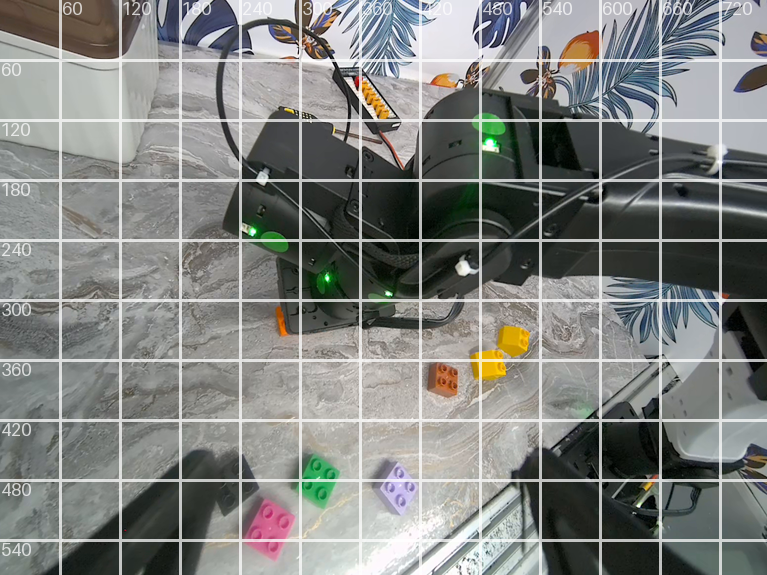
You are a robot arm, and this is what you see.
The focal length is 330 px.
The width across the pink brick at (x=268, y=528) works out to 1.3 in.
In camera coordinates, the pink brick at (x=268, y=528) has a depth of 11.0 in.
